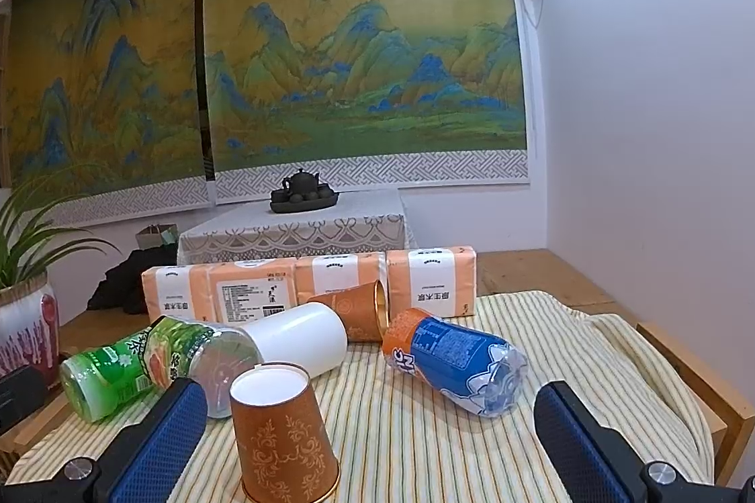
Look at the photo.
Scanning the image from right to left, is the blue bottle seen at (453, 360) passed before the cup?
yes
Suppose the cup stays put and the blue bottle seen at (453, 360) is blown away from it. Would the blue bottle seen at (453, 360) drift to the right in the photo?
yes
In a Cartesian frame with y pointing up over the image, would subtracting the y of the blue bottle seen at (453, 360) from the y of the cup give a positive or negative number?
negative
